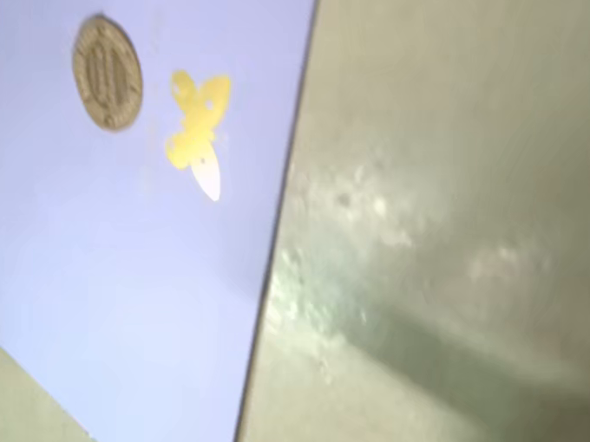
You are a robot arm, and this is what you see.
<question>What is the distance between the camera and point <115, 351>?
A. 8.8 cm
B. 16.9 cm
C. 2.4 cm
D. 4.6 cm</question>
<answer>B. 16.9 cm</answer>
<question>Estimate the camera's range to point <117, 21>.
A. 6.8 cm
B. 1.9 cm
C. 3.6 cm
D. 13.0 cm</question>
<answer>D. 13.0 cm</answer>
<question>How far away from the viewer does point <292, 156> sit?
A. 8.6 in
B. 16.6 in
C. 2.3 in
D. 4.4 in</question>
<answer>D. 4.4 in</answer>
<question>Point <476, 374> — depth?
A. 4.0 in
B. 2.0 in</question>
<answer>A. 4.0 in</answer>
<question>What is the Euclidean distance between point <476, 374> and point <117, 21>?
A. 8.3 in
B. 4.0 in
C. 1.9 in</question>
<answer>B. 4.0 in</answer>
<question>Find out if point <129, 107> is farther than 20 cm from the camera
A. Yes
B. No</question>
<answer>B. No</answer>
